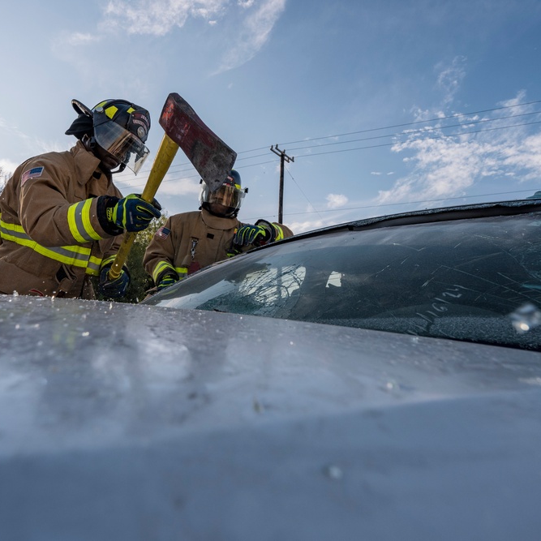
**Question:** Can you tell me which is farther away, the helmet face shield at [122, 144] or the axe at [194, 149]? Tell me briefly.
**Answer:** The helmet face shield is further away.

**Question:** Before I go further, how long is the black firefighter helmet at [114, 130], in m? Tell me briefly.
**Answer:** Somewhere around 0.40 m.

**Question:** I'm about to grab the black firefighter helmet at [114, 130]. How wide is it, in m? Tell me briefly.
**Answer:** About 0.24 m across.

